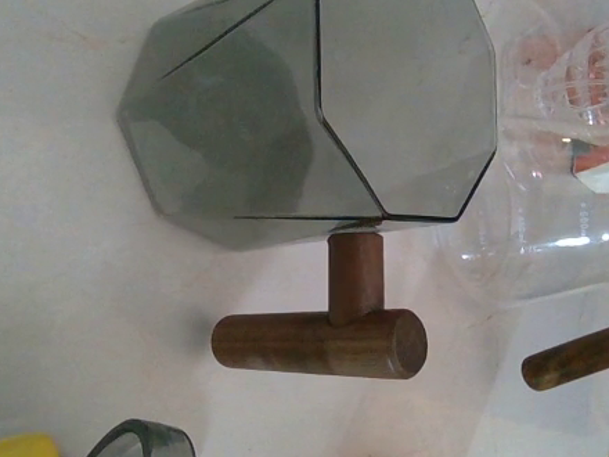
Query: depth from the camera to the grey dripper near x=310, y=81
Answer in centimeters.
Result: Somewhere near 12.7 centimeters.
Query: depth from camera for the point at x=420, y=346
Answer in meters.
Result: Looks like 0.149 meters.
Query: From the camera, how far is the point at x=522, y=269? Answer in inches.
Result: The point at x=522, y=269 sits about 11.6 inches away.
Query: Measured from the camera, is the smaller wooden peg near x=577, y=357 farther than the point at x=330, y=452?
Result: yep
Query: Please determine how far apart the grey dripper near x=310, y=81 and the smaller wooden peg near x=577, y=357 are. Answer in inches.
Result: Straight line: 9.8 inches.
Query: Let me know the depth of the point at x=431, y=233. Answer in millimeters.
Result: Close to 308 millimeters.
